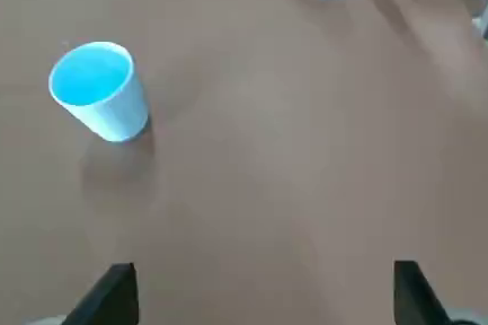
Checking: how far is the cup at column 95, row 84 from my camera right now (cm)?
44.7 cm, roughly.
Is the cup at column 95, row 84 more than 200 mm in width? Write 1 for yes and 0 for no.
0
